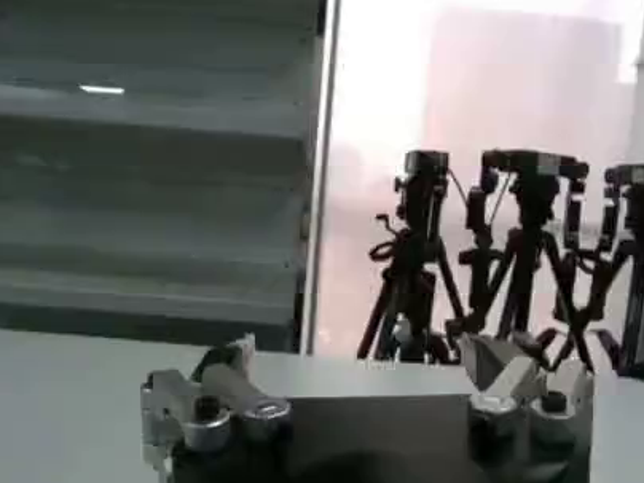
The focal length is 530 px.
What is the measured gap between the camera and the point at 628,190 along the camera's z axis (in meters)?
1.19

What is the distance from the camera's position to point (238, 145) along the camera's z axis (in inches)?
53.69

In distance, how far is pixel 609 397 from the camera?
0.53 metres

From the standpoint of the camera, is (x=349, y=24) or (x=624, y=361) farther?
(x=349, y=24)

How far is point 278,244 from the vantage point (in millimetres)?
1383

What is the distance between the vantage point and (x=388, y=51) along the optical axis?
151.3 centimetres

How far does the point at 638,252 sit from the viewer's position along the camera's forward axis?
1168mm

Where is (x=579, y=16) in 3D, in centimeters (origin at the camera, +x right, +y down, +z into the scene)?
(76.7, -66.9, 152.0)

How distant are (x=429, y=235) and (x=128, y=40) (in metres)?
0.94

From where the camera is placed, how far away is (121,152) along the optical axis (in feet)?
4.52

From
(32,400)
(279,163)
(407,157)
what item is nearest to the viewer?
(32,400)

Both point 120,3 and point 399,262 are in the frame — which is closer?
point 399,262

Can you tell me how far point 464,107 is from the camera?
1537 millimetres

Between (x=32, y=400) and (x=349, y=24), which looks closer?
(x=32, y=400)

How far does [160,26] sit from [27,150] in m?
0.47

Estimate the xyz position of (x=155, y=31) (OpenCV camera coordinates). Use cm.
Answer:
(-42.8, -54.2, 137.9)

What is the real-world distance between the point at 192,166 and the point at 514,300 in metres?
0.85

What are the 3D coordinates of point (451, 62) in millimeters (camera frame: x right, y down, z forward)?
(381, -522, 1523)

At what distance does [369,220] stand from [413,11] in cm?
61.6

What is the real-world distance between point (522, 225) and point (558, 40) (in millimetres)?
704

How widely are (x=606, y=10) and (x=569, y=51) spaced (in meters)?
0.16

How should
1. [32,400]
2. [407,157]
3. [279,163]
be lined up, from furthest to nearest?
[279,163]
[407,157]
[32,400]

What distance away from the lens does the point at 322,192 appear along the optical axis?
1.41 m
